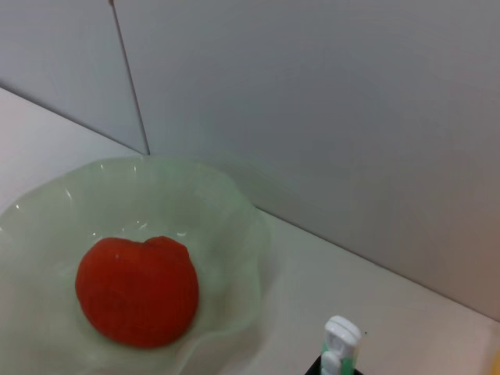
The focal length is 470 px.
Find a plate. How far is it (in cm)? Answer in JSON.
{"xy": [235, 226], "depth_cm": 38.5}
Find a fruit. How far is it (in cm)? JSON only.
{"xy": [137, 290], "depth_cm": 31.9}
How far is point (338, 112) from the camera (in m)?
0.318
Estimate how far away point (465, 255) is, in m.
0.330
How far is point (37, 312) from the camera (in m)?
0.357
